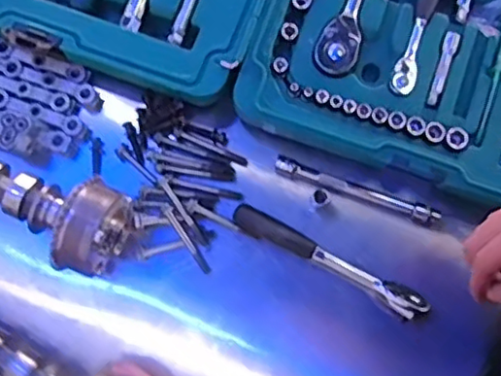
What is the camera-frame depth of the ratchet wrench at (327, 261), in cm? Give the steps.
Opposite edges: (233, 211), (427, 317)
Physical span across the line of sight ~ 20.8 cm
Span in the image = sqrt((427 - 233)**2 + (317 - 211)**2) = 221 px
Focal length ~ 620 px
Depth = focal length * physical span / span in the image = 620 * 20.8 / 221 = 58.4 cm
